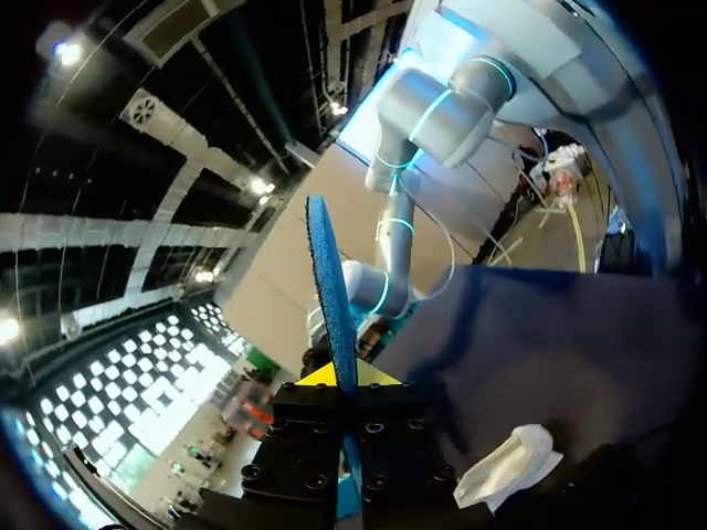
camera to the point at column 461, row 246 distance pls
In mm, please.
2196 mm.
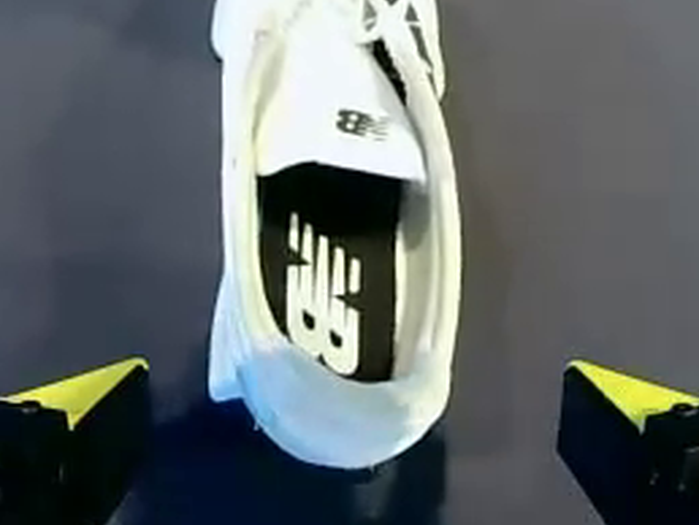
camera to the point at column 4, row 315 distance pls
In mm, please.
231 mm.
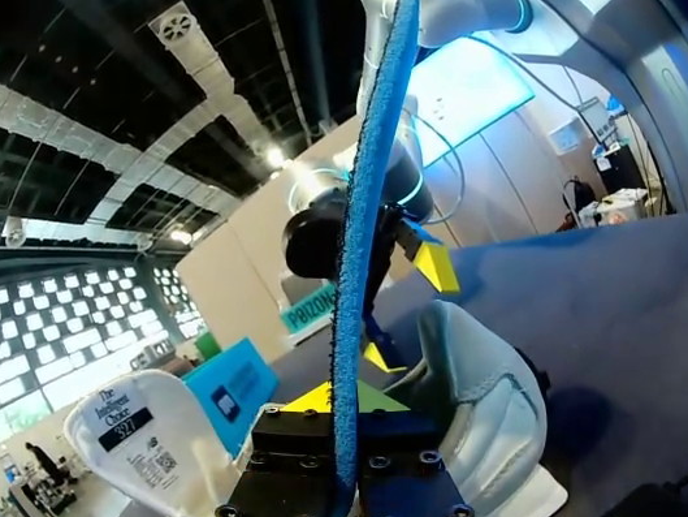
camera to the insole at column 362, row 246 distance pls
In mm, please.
65 mm.
